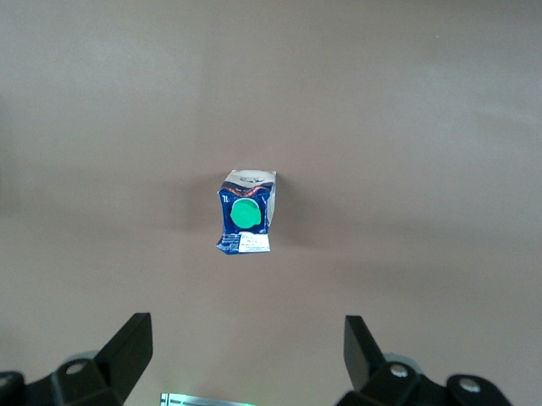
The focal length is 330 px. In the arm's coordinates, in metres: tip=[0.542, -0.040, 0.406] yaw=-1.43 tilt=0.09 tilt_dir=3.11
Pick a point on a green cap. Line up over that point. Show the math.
Green cap: at (246, 215)
Spot straight below the gripper: (264, 220)
Error right in the picture ≈ -0.019 m
Error up in the picture ≈ 0.006 m
Picture right, in the arm's axes = (cos(yaw), sin(yaw)) = (cos(-1.43), sin(-1.43)) = (0.140, -0.990)
Picture up, in the arm's axes = (-sin(yaw), cos(yaw)) = (0.990, 0.140)
Move = error right × picture right + error up × picture up = -0.019 × (0.140, -0.990) + 0.006 × (0.990, 0.140) = (0.003, 0.020) m
New position = tip + move = (0.542, -0.040) + (0.003, 0.020) = (0.545, -0.020) m
Distance to move = √(0.003² + 0.020²) = 0.02022 m
Lined up to begin with (within 0.02 m)? 0.02022 ≥ 0.02, so no
